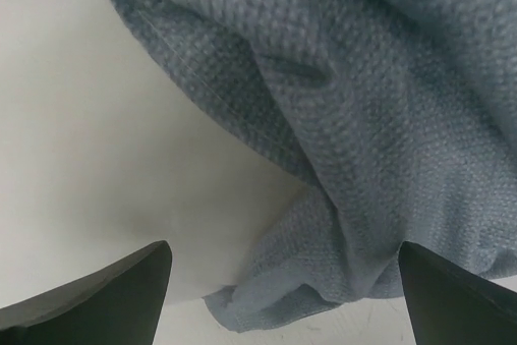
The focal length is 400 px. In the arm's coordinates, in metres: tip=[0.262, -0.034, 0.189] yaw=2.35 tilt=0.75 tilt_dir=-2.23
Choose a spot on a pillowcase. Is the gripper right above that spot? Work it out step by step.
Pillowcase: at (416, 110)
Spot straight below the gripper: (309, 198)
Offset right in the image ≈ 0.046 m
Offset up in the image ≈ 0.050 m
Image right, in the arm's axes = (cos(yaw), sin(yaw)) = (cos(2.35), sin(2.35)) = (-0.703, 0.711)
Image up, in the arm's axes = (-sin(yaw), cos(yaw)) = (-0.711, -0.703)
Move = offset right * image right + offset up * image up = 0.046 * (-0.703, 0.711) + 0.050 * (-0.711, -0.703) = (-0.068, -0.002) m
New position = tip + move = (0.262, -0.034) + (-0.068, -0.002) = (0.194, -0.036) m
Distance to move = sqrt((-0.068)^2 + (-0.002)^2) = 0.068 m
Lined up (within 0.02 m)? 0.068 >= 0.02, so no
